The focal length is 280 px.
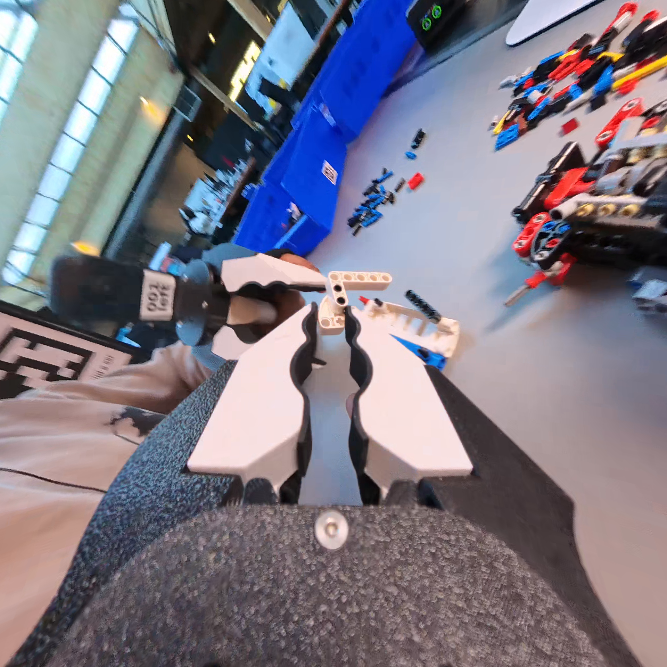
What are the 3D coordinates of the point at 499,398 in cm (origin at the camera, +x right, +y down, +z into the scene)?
(9.2, 3.6, 15.4)

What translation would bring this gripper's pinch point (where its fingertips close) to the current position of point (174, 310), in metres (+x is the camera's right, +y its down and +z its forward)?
(-0.141, -0.006, 0.096)

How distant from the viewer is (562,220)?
0.459ft

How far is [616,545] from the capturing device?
10.2 cm

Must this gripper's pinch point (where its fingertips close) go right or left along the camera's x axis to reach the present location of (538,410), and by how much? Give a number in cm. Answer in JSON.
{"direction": "right", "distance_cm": 10.1}

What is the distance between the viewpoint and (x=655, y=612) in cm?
9.0

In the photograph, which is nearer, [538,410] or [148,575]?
[148,575]

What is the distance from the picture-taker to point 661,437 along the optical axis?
0.343ft

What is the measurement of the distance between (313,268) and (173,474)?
0.182 metres

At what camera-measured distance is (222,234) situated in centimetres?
364.8

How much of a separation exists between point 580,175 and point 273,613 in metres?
0.209

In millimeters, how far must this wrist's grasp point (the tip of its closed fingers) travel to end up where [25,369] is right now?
777

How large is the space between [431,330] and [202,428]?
0.568 feet

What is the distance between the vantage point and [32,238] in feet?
16.073

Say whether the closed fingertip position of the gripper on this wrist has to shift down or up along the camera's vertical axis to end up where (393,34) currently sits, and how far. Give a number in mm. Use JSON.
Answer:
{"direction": "up", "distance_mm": 544}

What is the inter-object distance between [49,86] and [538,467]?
5968mm

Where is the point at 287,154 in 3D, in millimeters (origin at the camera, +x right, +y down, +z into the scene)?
(-103, -401, 625)

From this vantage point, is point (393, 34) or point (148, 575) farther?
point (393, 34)

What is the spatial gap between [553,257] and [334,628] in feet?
0.552

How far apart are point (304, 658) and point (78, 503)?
292mm

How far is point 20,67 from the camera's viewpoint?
3383 millimetres

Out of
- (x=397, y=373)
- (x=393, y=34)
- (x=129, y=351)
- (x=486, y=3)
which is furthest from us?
(x=129, y=351)

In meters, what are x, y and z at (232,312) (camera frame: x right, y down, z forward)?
(-0.086, -0.018, 0.241)

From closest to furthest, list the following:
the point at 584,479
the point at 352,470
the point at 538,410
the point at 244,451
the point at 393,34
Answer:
the point at 244,451
the point at 584,479
the point at 538,410
the point at 352,470
the point at 393,34

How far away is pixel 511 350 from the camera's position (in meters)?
0.161

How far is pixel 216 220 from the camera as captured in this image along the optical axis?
9.155 feet

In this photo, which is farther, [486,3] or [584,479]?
[486,3]
